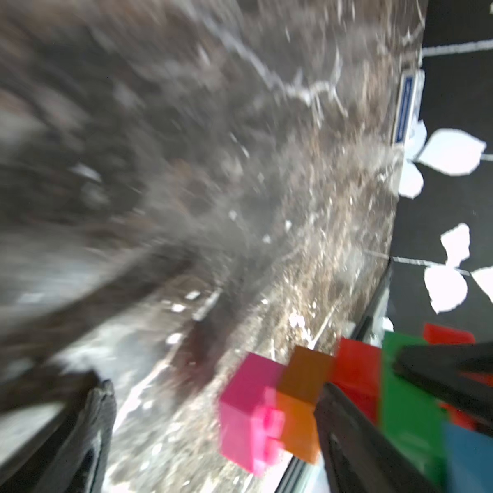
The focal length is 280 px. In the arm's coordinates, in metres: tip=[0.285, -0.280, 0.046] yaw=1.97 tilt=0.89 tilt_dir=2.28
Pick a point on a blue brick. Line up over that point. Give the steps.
Blue brick: pixel (480, 461)
Spot straight below the gripper: (154, 357)
Error right in the picture ≈ 0.046 m
Error up in the picture ≈ -0.013 m
Picture right, in the arm's axes = (cos(yaw), sin(yaw)) = (cos(1.97), sin(1.97)) = (-0.389, 0.921)
Picture up, in the arm's axes = (-sin(yaw), cos(yaw)) = (-0.921, -0.389)
Move = error right × picture right + error up × picture up = 0.046 × (-0.389, 0.921) + (-0.013) × (-0.921, -0.389) = (-0.006, 0.047) m
Goal = tip + move = (0.285, -0.280) + (-0.006, 0.047) = (0.279, -0.233) m
Length of the move = √((-0.006)² + 0.047²) = 0.047 m
Already lined up (within 0.02 m)? 0.047 ≥ 0.02, so no
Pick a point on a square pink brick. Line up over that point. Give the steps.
Square pink brick: pixel (248, 408)
Spot straight below the gripper: (154, 357)
Error right in the picture ≈ 0.021 m
Error up in the picture ≈ -0.017 m
Picture right, in the arm's axes = (cos(yaw), sin(yaw)) = (cos(1.97), sin(1.97)) = (-0.389, 0.921)
Picture up, in the arm's axes = (-sin(yaw), cos(yaw)) = (-0.921, -0.389)
Move = error right × picture right + error up × picture up = 0.021 × (-0.389, 0.921) + (-0.017) × (-0.921, -0.389) = (0.007, 0.026) m
Goal = tip + move = (0.285, -0.280) + (0.007, 0.026) = (0.292, -0.254) m
Length of the move = √(0.007² + 0.026²) = 0.027 m
Already lined up (within 0.02 m)? 0.027 ≥ 0.02, so no
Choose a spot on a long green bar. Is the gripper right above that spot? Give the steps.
Long green bar: pixel (408, 402)
Spot straight below the gripper: (154, 357)
Error right in the picture ≈ 0.057 m
Error up in the picture ≈ -0.012 m
Picture right, in the arm's axes = (cos(yaw), sin(yaw)) = (cos(1.97), sin(1.97)) = (-0.389, 0.921)
Picture up, in the arm's axes = (-sin(yaw), cos(yaw)) = (-0.921, -0.389)
Move = error right × picture right + error up × picture up = 0.057 × (-0.389, 0.921) + (-0.012) × (-0.921, -0.389) = (-0.011, 0.057) m
Goal = tip + move = (0.285, -0.280) + (-0.011, 0.057) = (0.274, -0.223) m
Length of the move = √((-0.011)² + 0.057²) = 0.058 m
Lined up (within 0.02 m)? 0.058 ≥ 0.02, so no
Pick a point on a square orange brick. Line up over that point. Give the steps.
Square orange brick: pixel (305, 380)
Spot straight below the gripper: (154, 357)
Error right in the picture ≈ 0.046 m
Error up in the picture ≈ -0.014 m
Picture right, in the arm's axes = (cos(yaw), sin(yaw)) = (cos(1.97), sin(1.97)) = (-0.389, 0.921)
Picture up, in the arm's axes = (-sin(yaw), cos(yaw)) = (-0.921, -0.389)
Move = error right × picture right + error up × picture up = 0.046 × (-0.389, 0.921) + (-0.014) × (-0.921, -0.389) = (-0.005, 0.048) m
Goal = tip + move = (0.285, -0.280) + (-0.005, 0.048) = (0.280, -0.232) m
Length of the move = √((-0.005)² + 0.048²) = 0.048 m
Already lined up (within 0.02 m)? 0.048 ≥ 0.02, so no
